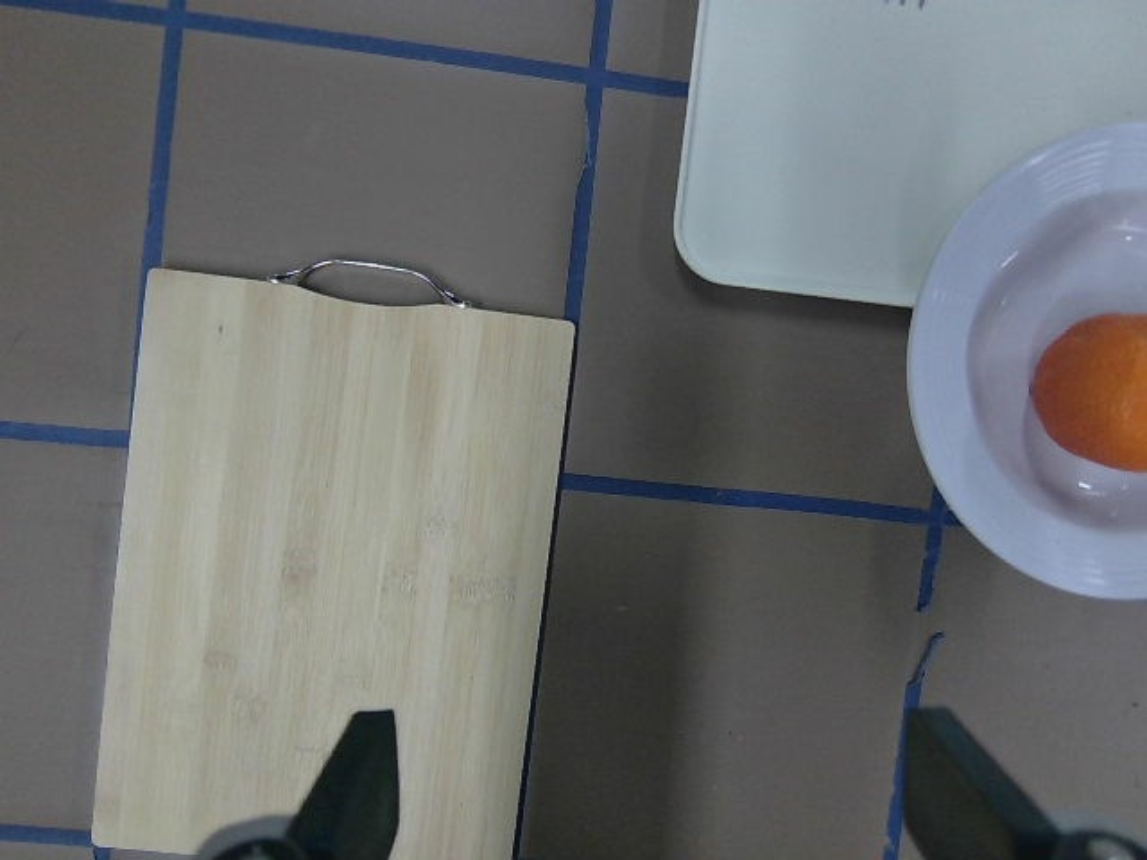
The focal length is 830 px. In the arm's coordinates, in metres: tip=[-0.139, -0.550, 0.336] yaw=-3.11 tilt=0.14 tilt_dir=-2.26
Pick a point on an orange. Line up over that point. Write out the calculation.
Orange: pixel (1088, 384)
Spot straight below the gripper: (552, 526)
Error right in the image ≈ 0.241 m
Error up in the image ≈ 0.072 m
Image right, in the arm's axes = (cos(yaw), sin(yaw)) = (cos(-3.11), sin(-3.11)) = (-1.000, -0.032)
Image up, in the arm's axes = (-sin(yaw), cos(yaw)) = (0.032, -1.000)
Move = error right × image right + error up × image up = 0.241 × (-1.000, -0.032) + 0.072 × (0.032, -1.000) = (-0.239, -0.080) m
Target = tip + move = (-0.139, -0.550) + (-0.239, -0.080) = (-0.378, -0.630) m
Length of the move = √((-0.239)² + (-0.080)²) = 0.252 m
Lined up before moving (within 0.02 m)? 0.252 ≥ 0.02, so no
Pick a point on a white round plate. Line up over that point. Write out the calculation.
White round plate: pixel (1045, 251)
Spot straight below the gripper: (552, 526)
Error right in the image ≈ 0.236 m
Error up in the image ≈ 0.138 m
Image right, in the arm's axes = (cos(yaw), sin(yaw)) = (cos(-3.11), sin(-3.11)) = (-1.000, -0.032)
Image up, in the arm's axes = (-sin(yaw), cos(yaw)) = (0.032, -1.000)
Move = error right × image right + error up × image up = 0.236 × (-1.000, -0.032) + 0.138 × (0.032, -1.000) = (-0.232, -0.146) m
Target = tip + move = (-0.139, -0.550) + (-0.232, -0.146) = (-0.371, -0.696) m
Length of the move = √((-0.232)² + (-0.146)²) = 0.274 m
Lined up before moving (within 0.02 m)? 0.274 ≥ 0.02, so no
